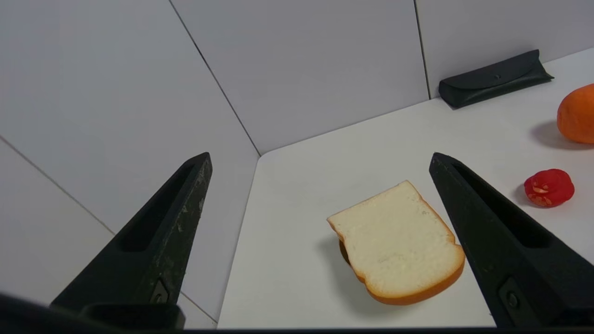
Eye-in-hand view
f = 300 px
Query: Taking 0.7 meters as the threshold, is the point at (342, 271) beyond it from the camera? Yes or no?
Result: No.
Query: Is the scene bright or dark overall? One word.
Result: Bright
Query: the depth at the toast at (396, 241)? I need it in m.
Result: 0.305
Query: distance camera the point at (372, 175)
I need it in m.
Result: 0.507
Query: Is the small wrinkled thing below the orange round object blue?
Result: No, it's red.
Query: Depth comparison between the point at (417, 125) and the point at (100, 159): which is farther?
Result: point at (417, 125)
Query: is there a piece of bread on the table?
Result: Yes, between the gripper fingers in view.
